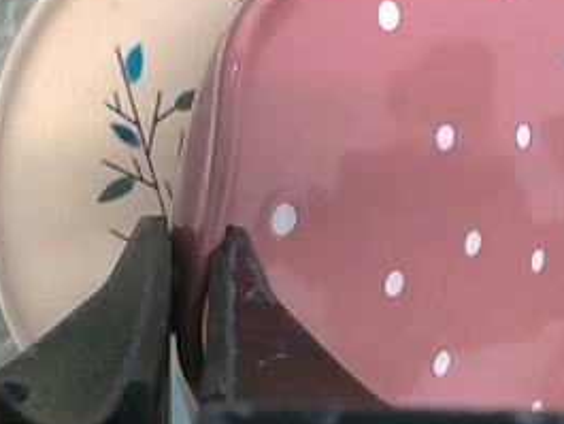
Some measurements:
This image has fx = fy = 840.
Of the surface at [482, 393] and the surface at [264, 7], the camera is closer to the surface at [264, 7].
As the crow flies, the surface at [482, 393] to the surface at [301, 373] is 0.140 metres.
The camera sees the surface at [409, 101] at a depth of 0.180 metres.
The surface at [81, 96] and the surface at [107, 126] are 0.013 metres apart.
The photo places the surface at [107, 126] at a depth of 0.273 metres.
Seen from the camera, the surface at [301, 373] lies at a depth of 0.083 metres.
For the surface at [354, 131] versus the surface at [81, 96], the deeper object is the surface at [81, 96].
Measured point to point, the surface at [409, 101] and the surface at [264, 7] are 0.045 metres apart.
